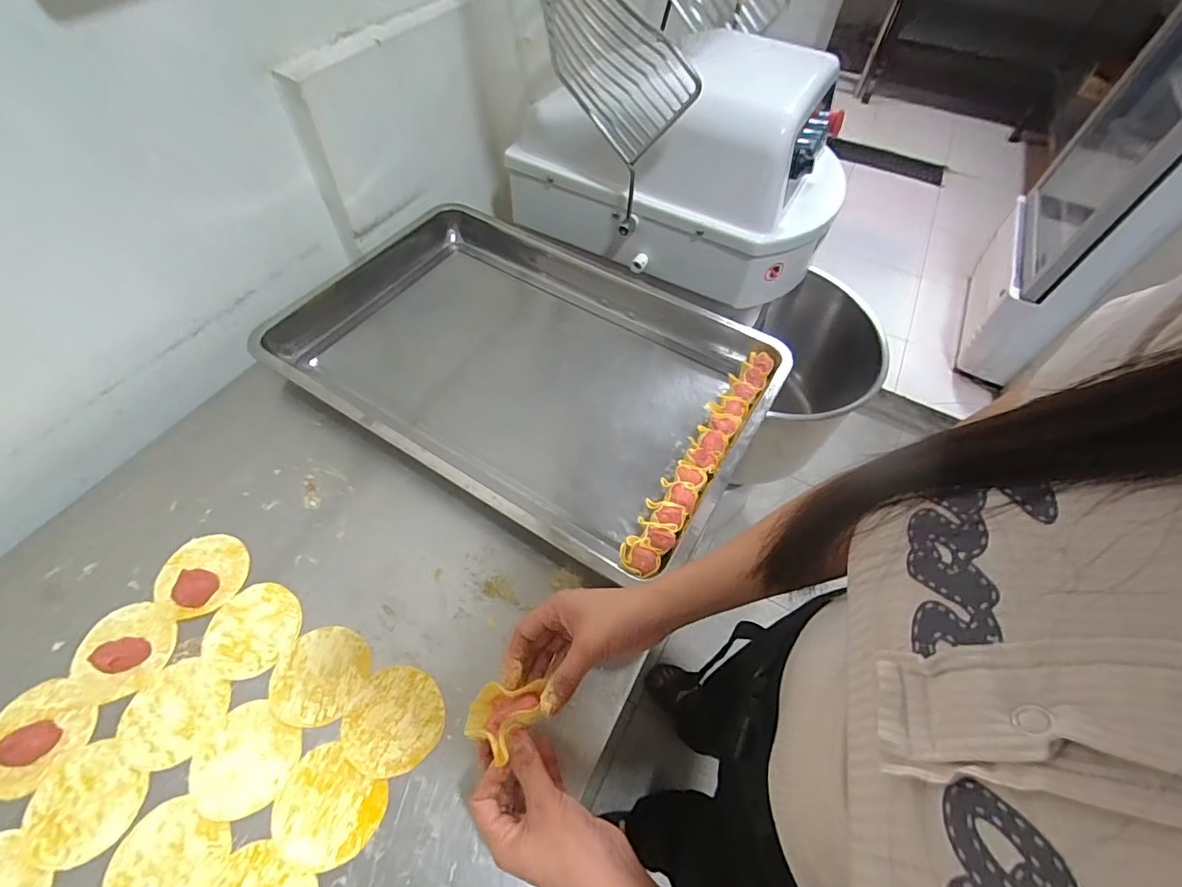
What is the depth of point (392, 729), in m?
0.434
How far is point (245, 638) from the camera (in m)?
0.472
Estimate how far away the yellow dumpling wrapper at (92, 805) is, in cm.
39.6
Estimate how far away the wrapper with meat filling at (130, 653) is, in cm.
45.1
